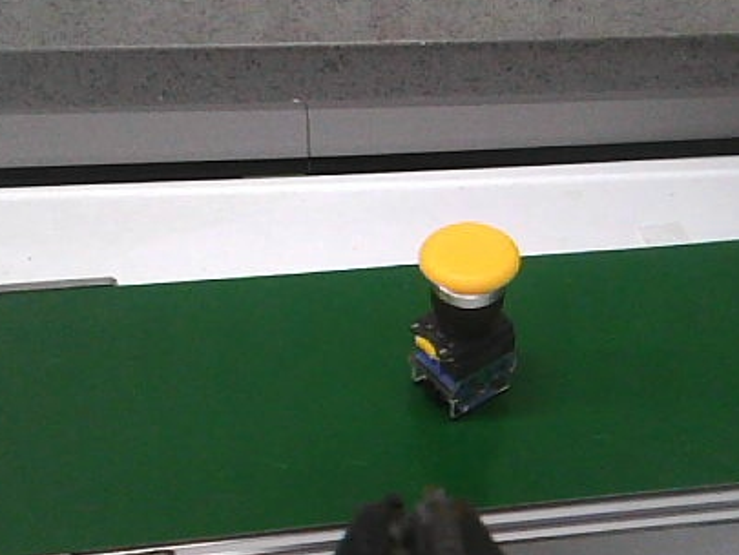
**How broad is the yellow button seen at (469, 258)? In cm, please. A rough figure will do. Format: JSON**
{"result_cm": 4}

